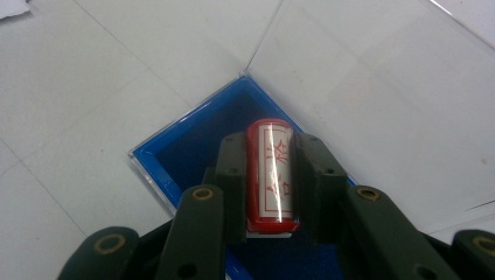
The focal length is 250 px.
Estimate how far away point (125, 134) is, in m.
0.156
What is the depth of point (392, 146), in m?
0.176
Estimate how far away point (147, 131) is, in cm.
15.8
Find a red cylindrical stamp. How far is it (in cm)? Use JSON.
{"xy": [269, 133], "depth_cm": 10.1}
